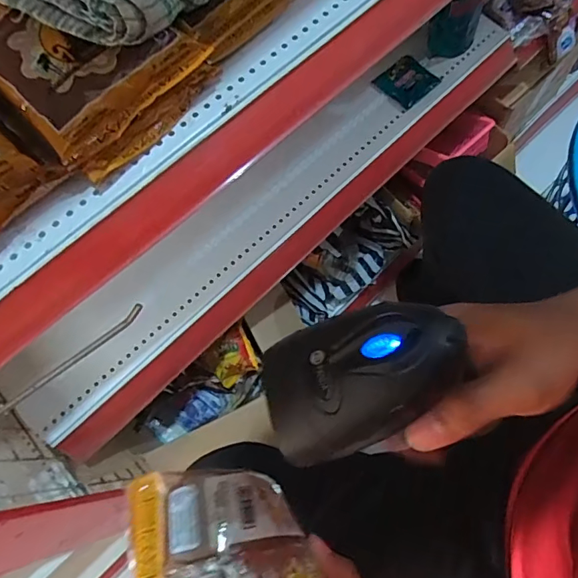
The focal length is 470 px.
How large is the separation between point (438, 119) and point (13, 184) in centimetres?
59.3

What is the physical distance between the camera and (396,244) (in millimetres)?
966

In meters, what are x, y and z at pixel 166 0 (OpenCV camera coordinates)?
(-0.086, -0.211, 0.360)

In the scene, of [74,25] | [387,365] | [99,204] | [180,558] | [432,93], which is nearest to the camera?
[387,365]

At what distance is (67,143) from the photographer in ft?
1.177

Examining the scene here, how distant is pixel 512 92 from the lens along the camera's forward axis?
2.867 feet

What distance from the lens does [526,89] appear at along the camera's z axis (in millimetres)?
874

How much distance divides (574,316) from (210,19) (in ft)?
1.175

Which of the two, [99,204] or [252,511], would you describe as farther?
[99,204]

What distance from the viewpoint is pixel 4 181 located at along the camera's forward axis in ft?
1.178

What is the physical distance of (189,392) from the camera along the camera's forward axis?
2.827 feet

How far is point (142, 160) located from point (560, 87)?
116.7 centimetres

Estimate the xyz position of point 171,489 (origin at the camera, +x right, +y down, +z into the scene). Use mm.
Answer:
(-57, 101, 253)

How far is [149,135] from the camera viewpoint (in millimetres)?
395

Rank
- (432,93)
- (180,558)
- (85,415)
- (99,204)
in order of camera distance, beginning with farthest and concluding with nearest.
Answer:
(432,93), (85,415), (99,204), (180,558)

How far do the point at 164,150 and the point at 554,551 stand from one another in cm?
47.1

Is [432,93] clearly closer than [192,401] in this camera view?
Yes

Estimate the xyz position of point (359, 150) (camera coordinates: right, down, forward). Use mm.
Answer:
(109, -204, 684)

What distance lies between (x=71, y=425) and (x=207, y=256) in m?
0.266

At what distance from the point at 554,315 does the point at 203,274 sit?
483 millimetres

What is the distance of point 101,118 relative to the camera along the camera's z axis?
36.6 cm

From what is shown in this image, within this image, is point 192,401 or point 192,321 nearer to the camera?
point 192,321

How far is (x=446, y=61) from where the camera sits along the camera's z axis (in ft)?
2.334
